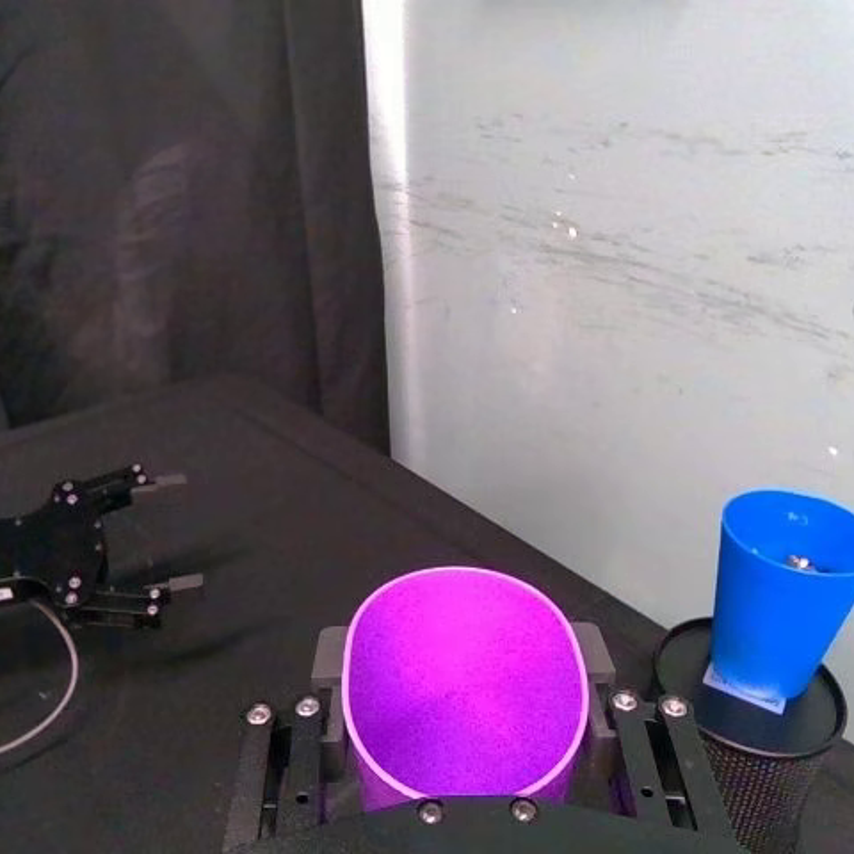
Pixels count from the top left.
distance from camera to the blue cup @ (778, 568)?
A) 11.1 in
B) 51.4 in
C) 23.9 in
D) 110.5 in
A
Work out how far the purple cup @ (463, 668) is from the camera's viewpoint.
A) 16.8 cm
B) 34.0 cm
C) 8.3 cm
A
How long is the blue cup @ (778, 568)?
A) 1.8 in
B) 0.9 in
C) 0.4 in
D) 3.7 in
D
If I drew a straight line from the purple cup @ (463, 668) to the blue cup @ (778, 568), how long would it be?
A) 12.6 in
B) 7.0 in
B
